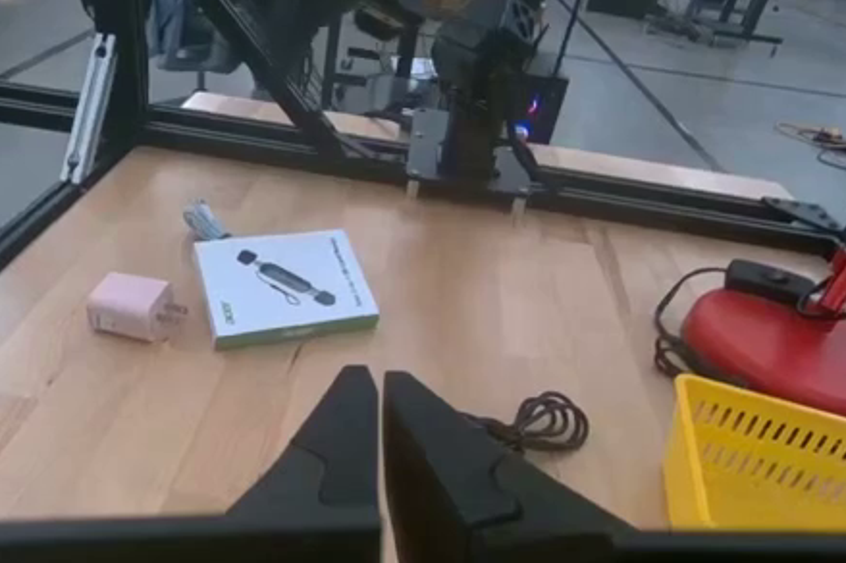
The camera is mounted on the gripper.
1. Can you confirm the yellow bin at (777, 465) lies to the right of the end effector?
yes
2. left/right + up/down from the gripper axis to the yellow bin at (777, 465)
Shift 24.5 centimeters right and 15.2 centimeters down.
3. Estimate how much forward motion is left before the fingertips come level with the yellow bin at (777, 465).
20.8 centimeters from the fingertips.
